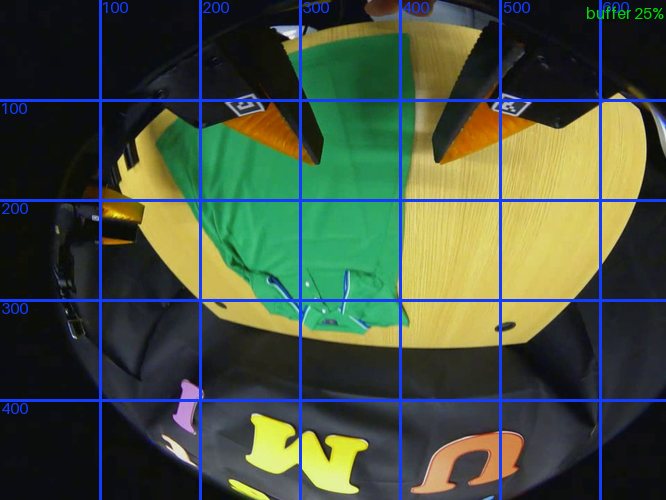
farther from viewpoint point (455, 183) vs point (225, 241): Point (225, 241)
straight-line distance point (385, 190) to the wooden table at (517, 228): 6.6 inches
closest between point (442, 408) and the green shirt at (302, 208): The green shirt at (302, 208)
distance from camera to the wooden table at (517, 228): 7.7 inches
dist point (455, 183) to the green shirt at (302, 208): 6.8 inches
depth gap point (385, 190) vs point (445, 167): 1.4 inches
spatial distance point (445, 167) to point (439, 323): 14.4 inches
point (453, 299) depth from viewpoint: 12.8 inches
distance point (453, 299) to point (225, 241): 15.6 inches
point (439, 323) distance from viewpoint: 15.8 inches
